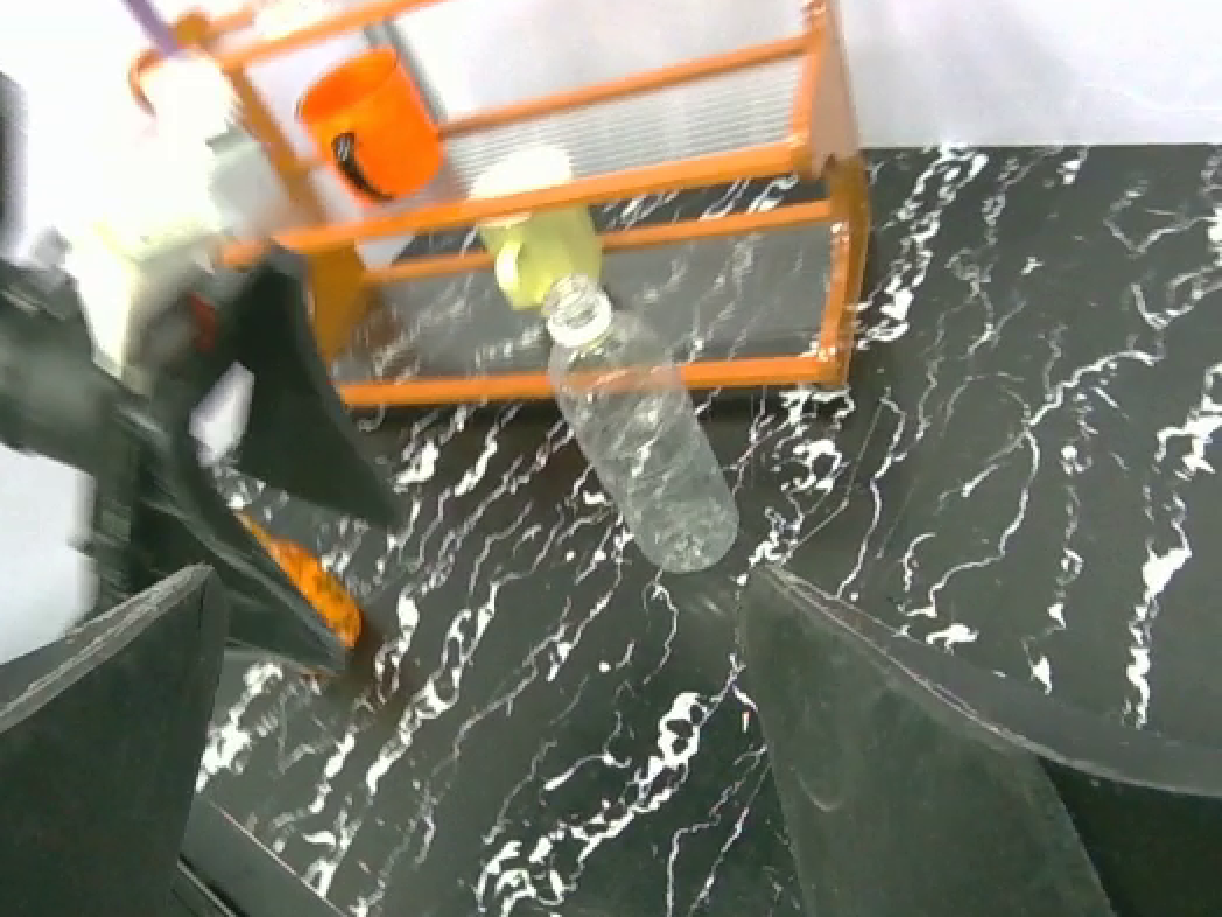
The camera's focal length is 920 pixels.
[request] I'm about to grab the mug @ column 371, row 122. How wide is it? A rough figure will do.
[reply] 84 mm
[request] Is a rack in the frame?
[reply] Yes
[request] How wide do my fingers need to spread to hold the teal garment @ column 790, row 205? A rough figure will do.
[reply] Not in the image
